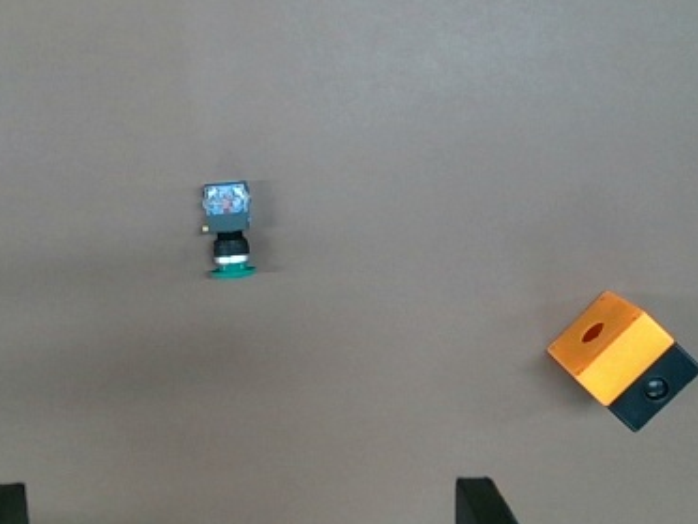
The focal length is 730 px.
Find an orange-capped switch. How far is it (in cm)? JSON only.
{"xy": [614, 348], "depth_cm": 54.6}
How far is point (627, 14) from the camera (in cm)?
58.0
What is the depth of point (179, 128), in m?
0.608
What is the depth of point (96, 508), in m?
0.662
